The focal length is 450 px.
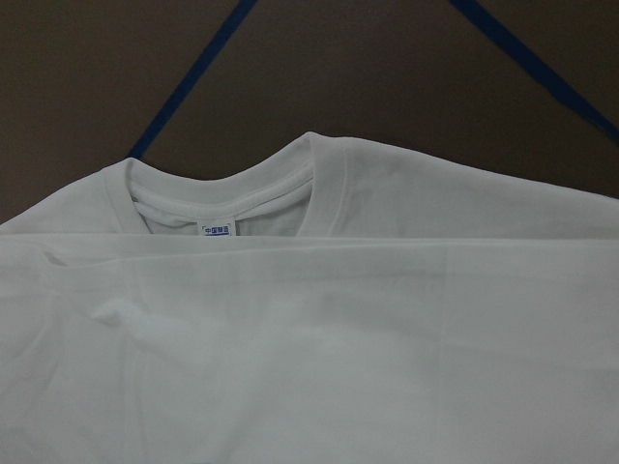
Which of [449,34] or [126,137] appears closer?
[449,34]

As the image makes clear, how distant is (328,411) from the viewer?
12.07 inches

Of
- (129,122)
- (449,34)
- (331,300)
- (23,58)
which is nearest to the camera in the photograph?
(449,34)

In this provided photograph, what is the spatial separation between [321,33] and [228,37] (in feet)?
0.217

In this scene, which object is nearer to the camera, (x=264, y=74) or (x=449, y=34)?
(x=449, y=34)

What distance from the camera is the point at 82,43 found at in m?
0.340

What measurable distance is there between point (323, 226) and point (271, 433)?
0.156 m

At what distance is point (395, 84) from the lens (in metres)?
0.279

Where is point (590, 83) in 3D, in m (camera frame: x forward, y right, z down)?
(0.248, 0.156, -0.082)

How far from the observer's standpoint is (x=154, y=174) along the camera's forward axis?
33.1 centimetres

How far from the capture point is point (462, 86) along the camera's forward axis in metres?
0.268

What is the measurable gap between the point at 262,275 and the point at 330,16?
0.177m

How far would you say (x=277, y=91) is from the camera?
30.1 centimetres

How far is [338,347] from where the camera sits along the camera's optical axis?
0.302m

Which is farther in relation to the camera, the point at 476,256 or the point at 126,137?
the point at 126,137

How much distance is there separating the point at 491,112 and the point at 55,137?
0.325 meters

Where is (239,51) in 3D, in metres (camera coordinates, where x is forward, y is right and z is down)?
(0.306, -0.049, -0.122)

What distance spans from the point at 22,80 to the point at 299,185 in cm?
25.1

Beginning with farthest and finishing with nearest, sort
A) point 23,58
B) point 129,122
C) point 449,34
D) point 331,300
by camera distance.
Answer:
point 23,58
point 129,122
point 331,300
point 449,34

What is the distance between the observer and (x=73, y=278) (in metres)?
0.365

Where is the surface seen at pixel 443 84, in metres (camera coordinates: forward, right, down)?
(0.271, 0.080, -0.088)

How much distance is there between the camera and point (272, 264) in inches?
12.27

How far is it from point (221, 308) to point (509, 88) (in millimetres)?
240
